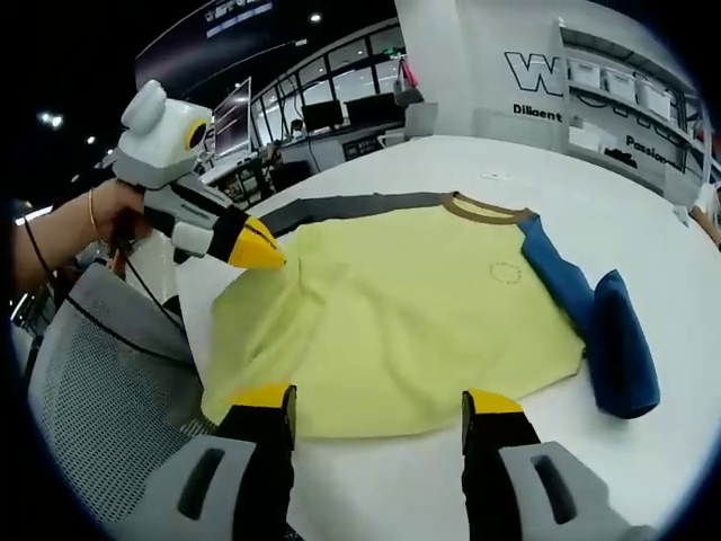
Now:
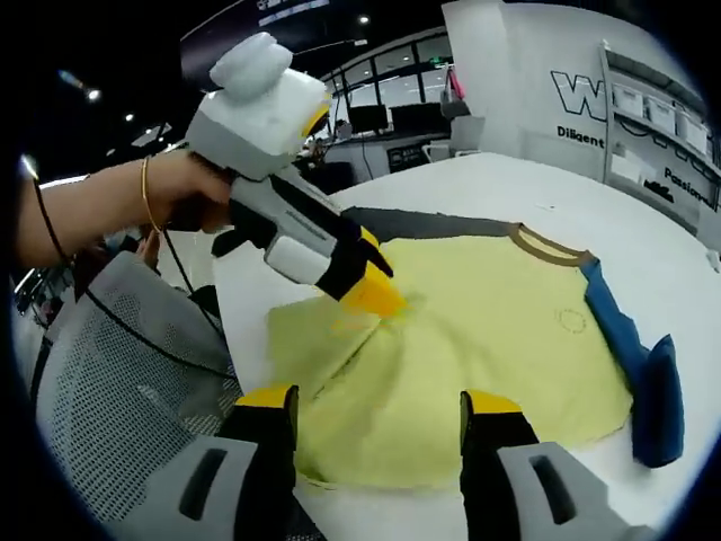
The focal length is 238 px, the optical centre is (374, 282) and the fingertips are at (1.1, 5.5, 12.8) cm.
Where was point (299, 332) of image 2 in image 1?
[237, 312]
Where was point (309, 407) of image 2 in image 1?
[244, 370]
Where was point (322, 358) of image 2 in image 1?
[255, 330]
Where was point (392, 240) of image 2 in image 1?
[324, 221]
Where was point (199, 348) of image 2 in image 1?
[163, 341]
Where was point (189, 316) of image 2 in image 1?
[152, 314]
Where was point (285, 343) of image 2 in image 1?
[226, 323]
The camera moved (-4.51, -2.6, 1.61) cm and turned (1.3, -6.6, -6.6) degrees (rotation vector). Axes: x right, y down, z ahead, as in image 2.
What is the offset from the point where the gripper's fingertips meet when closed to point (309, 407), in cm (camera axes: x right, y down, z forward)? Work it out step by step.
In image 1: (244, 370)
Lens distortion: too large to triangulate
Depth ≈ 16.1 cm
Right of the camera ≈ -5.0 cm
Down from the camera ≈ 9.7 cm
From the fingertips = (right, down, depth) - fingertips = (-5.0, 9.7, 16.1) - (1.1, 5.5, 12.8) = (-6.1, 4.2, 3.3) cm
Between the fingers? no
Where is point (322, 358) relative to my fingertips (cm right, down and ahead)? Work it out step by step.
In image 1: (255, 330)
Lens distortion: too large to triangulate
Depth ≈ 19.7 cm
Right of the camera ≈ -4.5 cm
Down from the camera ≈ 6.7 cm
From the fingertips = (right, down, depth) - fingertips = (-4.5, 6.7, 19.7) - (1.1, 5.5, 12.8) = (-5.6, 1.2, 6.9) cm
Between the fingers? no
